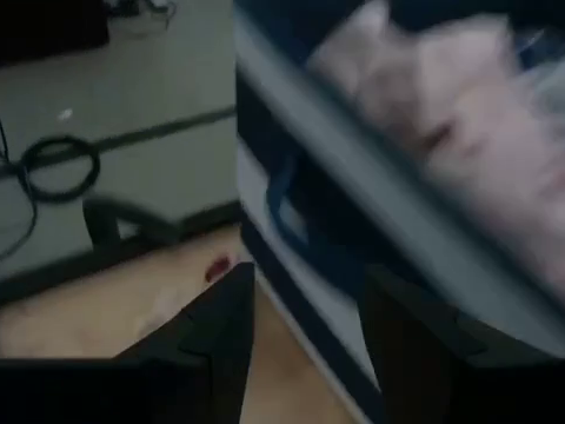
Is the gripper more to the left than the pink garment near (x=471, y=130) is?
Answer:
yes
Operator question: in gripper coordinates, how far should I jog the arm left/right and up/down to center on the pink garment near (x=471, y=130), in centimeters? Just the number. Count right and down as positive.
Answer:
9, -3
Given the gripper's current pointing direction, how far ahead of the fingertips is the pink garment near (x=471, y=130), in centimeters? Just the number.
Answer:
10
